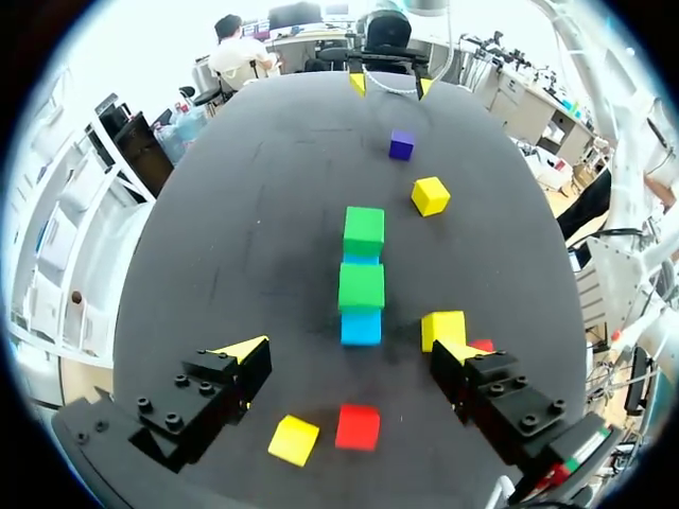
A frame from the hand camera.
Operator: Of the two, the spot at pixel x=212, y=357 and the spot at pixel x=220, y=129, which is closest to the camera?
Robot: the spot at pixel x=212, y=357
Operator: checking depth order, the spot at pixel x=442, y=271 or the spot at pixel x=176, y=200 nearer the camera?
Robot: the spot at pixel x=442, y=271
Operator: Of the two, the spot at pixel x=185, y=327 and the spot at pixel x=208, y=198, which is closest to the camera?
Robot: the spot at pixel x=185, y=327
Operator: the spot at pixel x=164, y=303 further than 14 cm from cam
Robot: yes
